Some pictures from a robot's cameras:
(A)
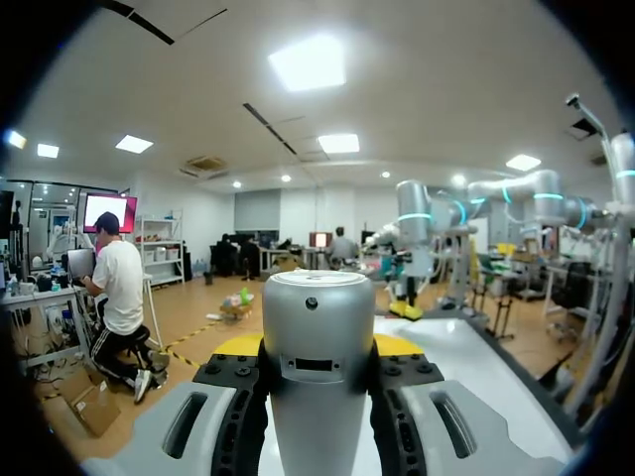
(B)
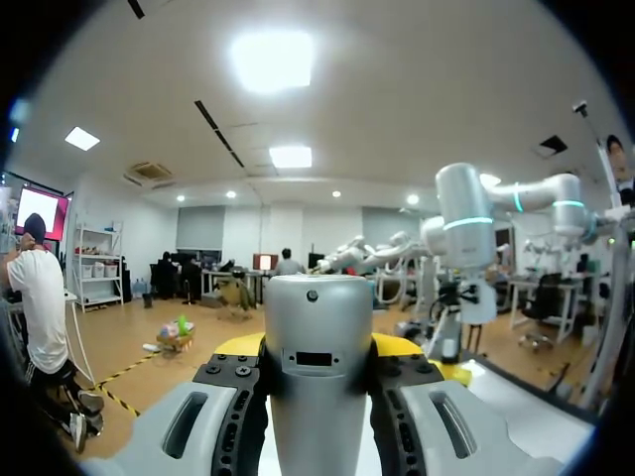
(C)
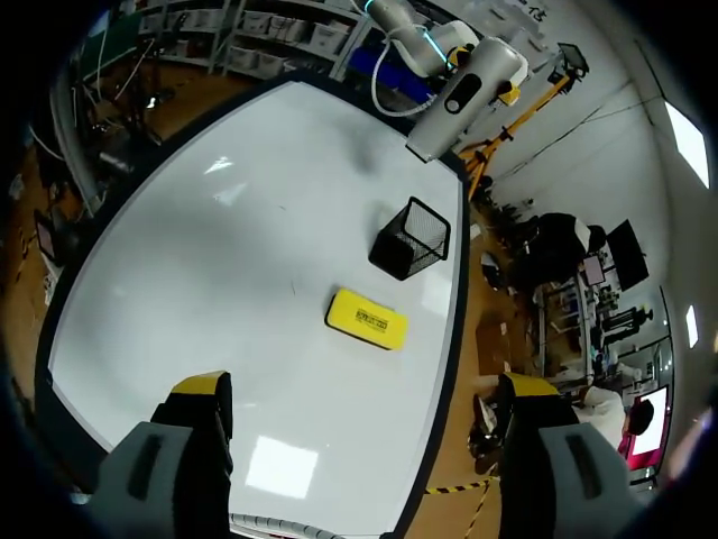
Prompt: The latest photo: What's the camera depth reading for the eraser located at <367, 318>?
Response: 30.3 cm

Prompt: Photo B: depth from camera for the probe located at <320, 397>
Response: 6.8 cm

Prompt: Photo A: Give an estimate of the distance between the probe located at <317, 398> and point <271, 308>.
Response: 4.2 cm

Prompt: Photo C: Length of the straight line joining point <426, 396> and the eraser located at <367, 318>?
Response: 16.4 cm

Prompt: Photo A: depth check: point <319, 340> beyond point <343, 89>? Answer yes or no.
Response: no

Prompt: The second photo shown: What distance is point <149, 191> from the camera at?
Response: 343.5 cm

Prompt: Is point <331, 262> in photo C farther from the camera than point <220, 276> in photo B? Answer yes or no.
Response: no

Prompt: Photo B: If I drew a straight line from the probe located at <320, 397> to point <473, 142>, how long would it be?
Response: 319.5 cm

